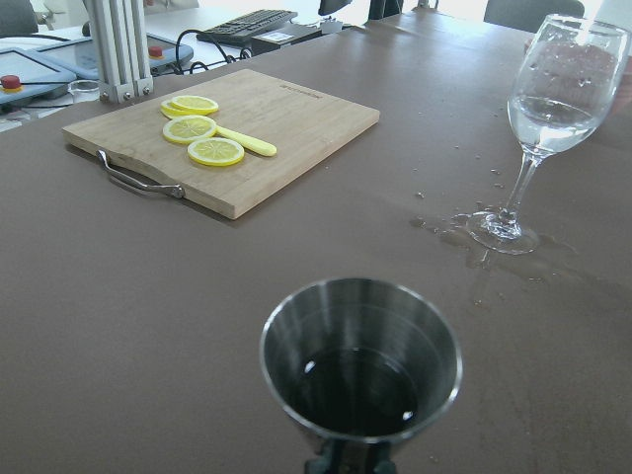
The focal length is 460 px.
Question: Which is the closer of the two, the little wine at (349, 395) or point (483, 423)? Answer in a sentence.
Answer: Depth-wise, of the little wine at (349, 395) and point (483, 423), the nearer is the little wine at (349, 395).

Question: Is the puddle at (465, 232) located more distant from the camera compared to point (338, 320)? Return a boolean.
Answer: True

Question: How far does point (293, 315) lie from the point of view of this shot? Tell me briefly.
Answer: The picture puts point (293, 315) at a depth of 0.178 m.

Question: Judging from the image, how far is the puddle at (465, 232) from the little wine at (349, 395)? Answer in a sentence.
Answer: The puddle at (465, 232) and the little wine at (349, 395) sit about 0.305 m from each other.

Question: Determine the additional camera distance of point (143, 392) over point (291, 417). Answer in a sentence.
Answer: The distance from the camera to point (143, 392) exceeds that to point (291, 417) by 0.131 m.

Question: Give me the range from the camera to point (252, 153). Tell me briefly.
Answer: The camera's distance to point (252, 153) comes out to 0.500 m.

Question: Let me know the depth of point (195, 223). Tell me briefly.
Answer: The range from the camera to point (195, 223) is 0.416 m.

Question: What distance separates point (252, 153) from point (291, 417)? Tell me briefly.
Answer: From point (252, 153) to point (291, 417) it is 0.391 m.

